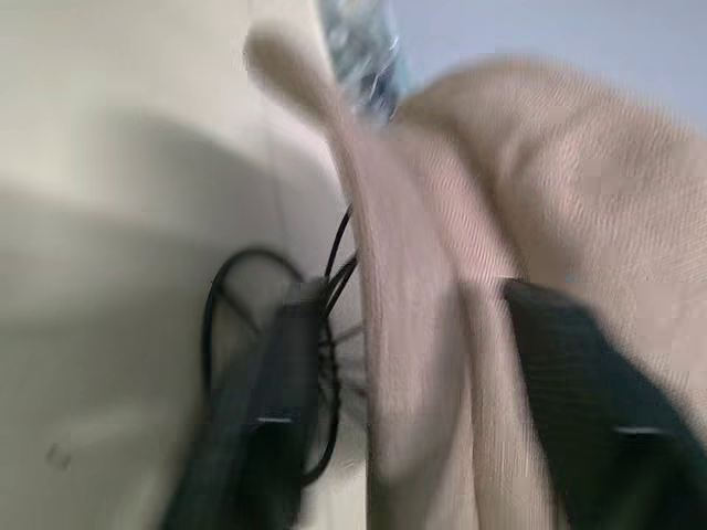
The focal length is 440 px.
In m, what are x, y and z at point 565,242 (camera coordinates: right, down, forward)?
(0.052, -0.005, 0.105)

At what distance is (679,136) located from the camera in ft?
0.357

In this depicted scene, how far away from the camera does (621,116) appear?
0.118 meters

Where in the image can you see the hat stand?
[319, 364]

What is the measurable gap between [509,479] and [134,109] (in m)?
0.209

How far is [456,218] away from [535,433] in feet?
0.197

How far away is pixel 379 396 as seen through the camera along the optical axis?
7.5 centimetres

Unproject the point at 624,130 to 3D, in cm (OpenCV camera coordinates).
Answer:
(7.4, -3.6, 11.6)

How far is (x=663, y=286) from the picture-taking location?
3.98 inches

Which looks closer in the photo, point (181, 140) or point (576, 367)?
point (576, 367)

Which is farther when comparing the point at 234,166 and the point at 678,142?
the point at 234,166

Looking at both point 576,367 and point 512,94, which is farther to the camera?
point 512,94

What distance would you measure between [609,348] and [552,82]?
0.094 meters

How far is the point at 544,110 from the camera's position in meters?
0.125

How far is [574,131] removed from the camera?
0.390 ft

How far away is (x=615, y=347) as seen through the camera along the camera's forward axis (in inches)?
2.90

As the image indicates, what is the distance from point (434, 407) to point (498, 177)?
2.65 inches

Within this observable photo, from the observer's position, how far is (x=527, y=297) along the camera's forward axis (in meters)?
0.095
